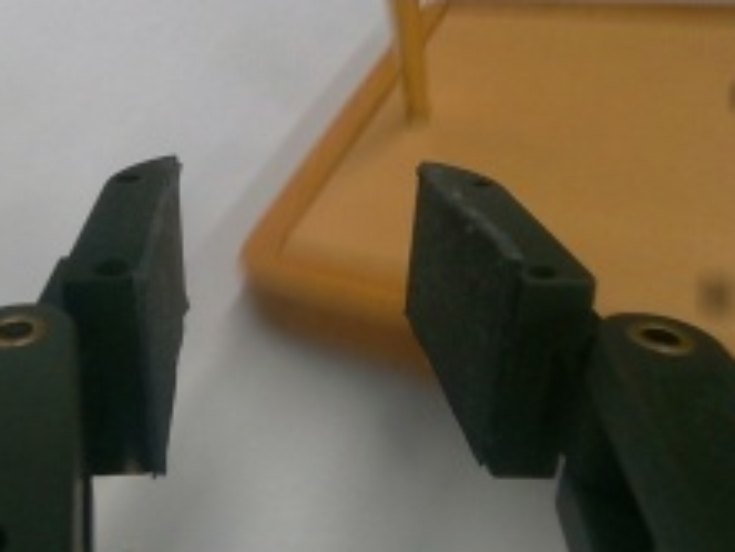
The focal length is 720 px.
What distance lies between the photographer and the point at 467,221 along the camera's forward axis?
0.308 ft

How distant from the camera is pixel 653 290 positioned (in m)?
0.156

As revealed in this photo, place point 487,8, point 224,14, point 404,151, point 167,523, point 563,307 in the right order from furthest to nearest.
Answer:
point 487,8
point 224,14
point 404,151
point 167,523
point 563,307

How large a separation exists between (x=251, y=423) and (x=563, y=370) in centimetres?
8.4

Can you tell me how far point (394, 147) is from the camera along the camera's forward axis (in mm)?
191

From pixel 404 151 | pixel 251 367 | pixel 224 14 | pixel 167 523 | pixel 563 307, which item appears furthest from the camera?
pixel 224 14

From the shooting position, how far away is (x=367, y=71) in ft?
0.703

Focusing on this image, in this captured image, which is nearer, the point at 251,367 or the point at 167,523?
the point at 167,523

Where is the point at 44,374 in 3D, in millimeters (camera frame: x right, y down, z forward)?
(-30, 9, 63)

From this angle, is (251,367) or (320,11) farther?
(320,11)

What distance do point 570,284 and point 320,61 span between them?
150mm

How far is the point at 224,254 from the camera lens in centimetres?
17.1

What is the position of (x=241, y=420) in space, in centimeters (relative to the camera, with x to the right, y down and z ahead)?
(-2.7, 3.0, 15.2)

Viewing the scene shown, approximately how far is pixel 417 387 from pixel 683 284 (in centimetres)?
5.8

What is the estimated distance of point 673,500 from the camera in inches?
2.41

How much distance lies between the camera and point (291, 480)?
149 mm

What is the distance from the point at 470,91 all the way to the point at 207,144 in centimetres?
7.5

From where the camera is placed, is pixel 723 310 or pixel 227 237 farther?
pixel 227 237

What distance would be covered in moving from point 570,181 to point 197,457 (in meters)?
0.108

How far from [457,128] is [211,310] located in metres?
0.082

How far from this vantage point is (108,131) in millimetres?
177

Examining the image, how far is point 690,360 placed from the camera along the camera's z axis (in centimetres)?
7.7

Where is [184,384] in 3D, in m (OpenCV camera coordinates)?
(-0.039, 0.023, 0.152)
